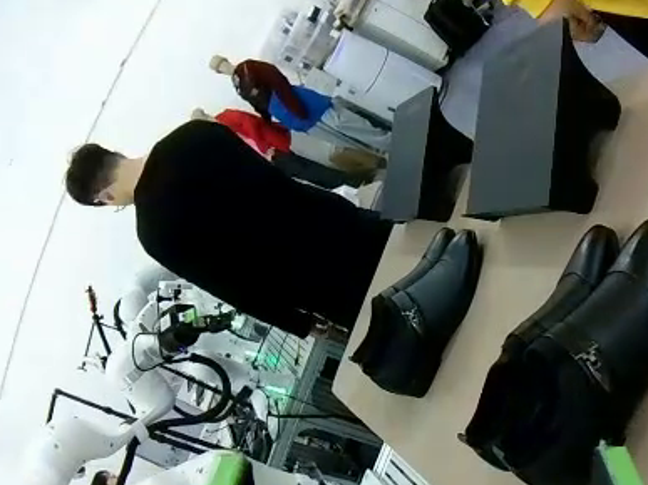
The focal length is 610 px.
[request] Depth check: which is nearer the camera, the point at (446,20) or the point at (211,76)?
[reply] The point at (446,20)
[request] Estimate, in the real 3D scene, the distance from the point at (630,183) to the point at (642,330). Report lengths in m.
[reply] 0.22 metres
[request] Quick one: depth of the point at (250,49)? Report lengths in m.
[reply] 5.67 metres
